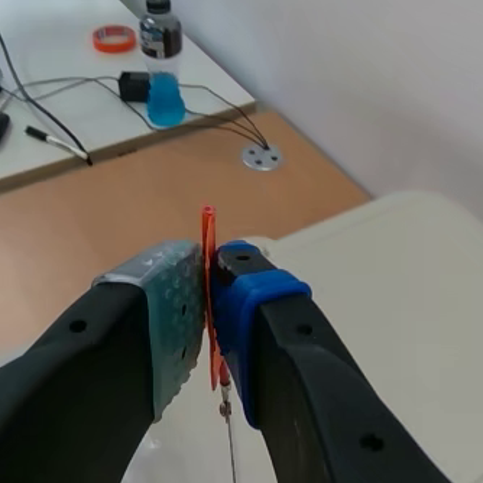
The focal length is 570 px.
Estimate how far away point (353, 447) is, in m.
0.064
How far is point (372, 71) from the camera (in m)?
0.836
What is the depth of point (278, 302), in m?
0.100
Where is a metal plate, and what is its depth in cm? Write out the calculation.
Position in the image: (259, 158)
Opposite edges: (242, 158), (282, 158)
Span in the image = 282 - 242 = 40 px
Physical span ~ 7.1 cm
Distance from the camera = focal length * physical span / span in the image = 570 * 7.1 / 40 = 101.2 cm
